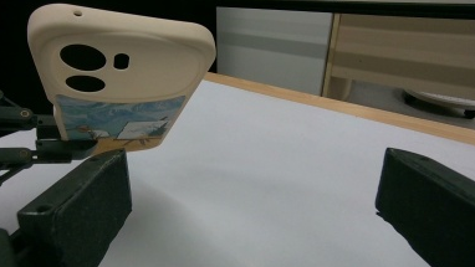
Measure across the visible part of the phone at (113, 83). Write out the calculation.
Actual size ≈ 8.0 cm
Edge pixels: (38, 72), (190, 95)
Apparent size = sqrt((190 - 38)^2 + (95 - 72)^2) = 154 px
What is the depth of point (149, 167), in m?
0.328
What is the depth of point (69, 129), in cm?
18.1
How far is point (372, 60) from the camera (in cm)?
132.1
